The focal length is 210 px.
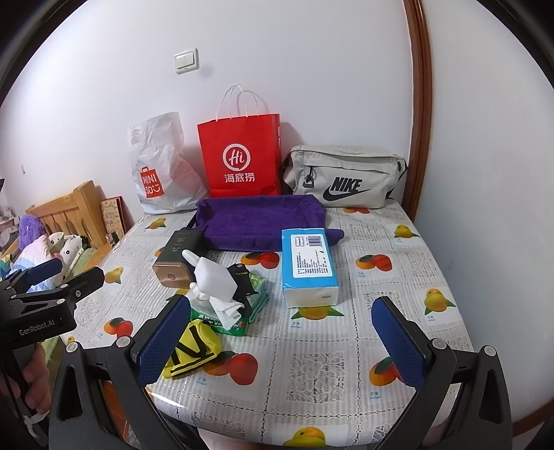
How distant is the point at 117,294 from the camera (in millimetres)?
369

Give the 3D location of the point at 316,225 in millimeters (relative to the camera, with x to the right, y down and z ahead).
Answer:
(82, -25, 504)

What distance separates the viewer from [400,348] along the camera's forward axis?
73mm

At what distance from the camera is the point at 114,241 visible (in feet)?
2.419

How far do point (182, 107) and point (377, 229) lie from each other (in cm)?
76.3

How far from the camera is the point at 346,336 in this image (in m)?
0.298

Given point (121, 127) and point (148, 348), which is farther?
point (121, 127)

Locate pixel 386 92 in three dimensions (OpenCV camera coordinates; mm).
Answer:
(359, -489, 540)

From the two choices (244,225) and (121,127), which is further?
(121,127)

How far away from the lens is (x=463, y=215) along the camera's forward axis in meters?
0.437

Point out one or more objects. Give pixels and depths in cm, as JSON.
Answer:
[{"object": "purple towel", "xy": [259, 219], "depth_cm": 58.6}, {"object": "blue tissue pack", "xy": [308, 266], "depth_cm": 35.3}, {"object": "table", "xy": [398, 242], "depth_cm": 48.1}]

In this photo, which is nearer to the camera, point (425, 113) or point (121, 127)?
point (425, 113)

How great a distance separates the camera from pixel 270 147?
569mm

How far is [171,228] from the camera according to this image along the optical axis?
1.907 ft

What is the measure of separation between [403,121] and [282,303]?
718 mm

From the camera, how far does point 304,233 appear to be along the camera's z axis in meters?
0.428

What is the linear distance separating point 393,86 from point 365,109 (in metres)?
0.148

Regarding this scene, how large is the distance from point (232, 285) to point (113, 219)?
3.129 feet
